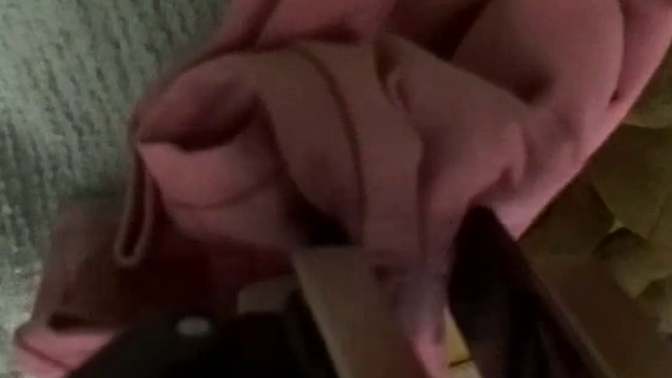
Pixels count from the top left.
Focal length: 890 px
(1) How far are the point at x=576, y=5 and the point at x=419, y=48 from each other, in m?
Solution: ~0.028 m
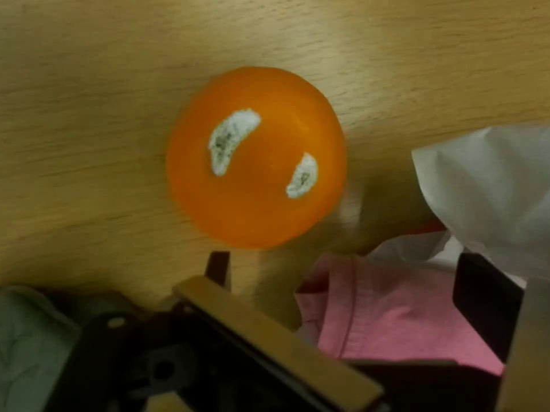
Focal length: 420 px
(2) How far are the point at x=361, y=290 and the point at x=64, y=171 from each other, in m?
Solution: ~0.149 m
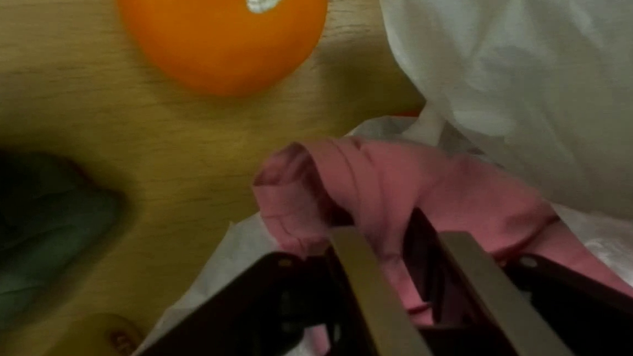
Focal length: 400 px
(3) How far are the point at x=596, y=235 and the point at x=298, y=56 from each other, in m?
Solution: ~0.127 m
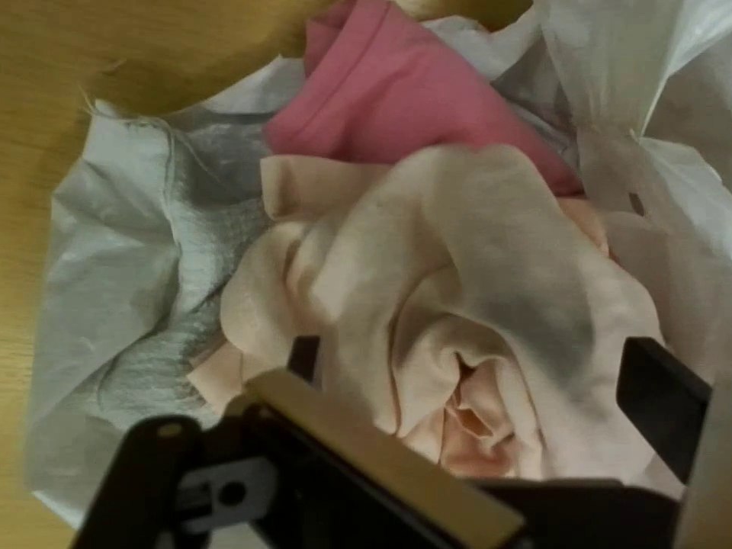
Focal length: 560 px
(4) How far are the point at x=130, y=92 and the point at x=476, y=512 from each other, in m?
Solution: ~0.229 m
